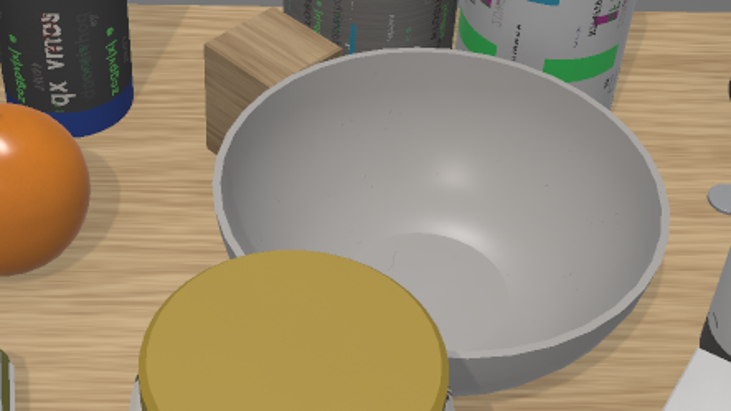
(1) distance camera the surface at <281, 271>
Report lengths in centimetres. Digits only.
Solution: 34.2
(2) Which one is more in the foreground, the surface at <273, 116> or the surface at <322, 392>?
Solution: surface at <322, 392>
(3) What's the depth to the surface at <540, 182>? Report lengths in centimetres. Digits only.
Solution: 55.0
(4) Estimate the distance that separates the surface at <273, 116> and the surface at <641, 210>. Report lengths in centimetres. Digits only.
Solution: 14.8
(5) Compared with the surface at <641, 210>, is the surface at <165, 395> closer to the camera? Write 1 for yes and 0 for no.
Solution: 1
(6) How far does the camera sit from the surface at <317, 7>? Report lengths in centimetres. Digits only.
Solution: 58.5
